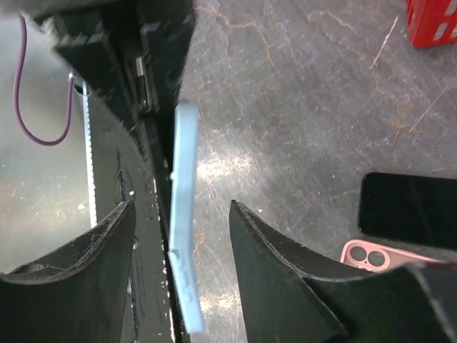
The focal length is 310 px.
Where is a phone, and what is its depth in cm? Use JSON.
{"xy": [420, 210], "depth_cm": 32.0}
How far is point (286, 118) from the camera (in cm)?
40.2
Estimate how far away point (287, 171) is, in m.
0.390
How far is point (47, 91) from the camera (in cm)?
60.3
